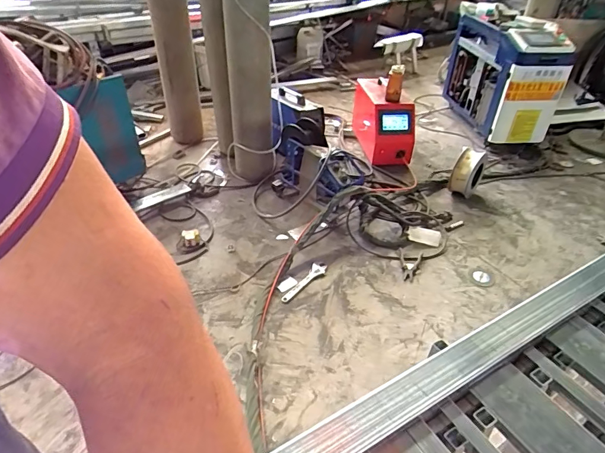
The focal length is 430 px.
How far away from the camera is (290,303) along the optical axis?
173.8 centimetres

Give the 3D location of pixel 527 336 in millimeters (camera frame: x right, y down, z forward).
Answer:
(312, 152, 589)

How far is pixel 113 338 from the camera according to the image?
186 mm

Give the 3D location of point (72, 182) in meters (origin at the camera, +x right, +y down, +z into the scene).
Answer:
(-0.096, -0.018, 0.177)

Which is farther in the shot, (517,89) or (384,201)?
(517,89)

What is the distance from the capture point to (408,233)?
2097 mm

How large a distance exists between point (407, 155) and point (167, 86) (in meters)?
1.554

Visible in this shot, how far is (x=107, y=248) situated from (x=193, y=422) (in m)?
0.090

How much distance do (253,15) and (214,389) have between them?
195.9cm

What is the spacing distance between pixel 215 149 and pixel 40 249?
2.600 metres

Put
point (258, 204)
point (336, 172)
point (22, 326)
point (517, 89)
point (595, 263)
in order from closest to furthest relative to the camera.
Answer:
point (22, 326), point (595, 263), point (336, 172), point (258, 204), point (517, 89)

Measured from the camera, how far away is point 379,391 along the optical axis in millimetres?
519

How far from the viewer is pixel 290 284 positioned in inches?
71.74

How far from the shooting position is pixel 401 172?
258.1cm

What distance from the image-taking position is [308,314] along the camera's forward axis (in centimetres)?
170.5

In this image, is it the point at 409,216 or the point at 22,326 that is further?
the point at 409,216

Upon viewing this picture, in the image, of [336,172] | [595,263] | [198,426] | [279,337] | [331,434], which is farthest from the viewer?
[336,172]

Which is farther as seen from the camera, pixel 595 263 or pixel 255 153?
pixel 255 153

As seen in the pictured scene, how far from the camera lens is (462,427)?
50.9 cm

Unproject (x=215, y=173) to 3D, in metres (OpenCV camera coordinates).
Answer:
(-0.510, -0.310, 2.480)

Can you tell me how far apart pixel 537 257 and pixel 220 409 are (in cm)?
213.4
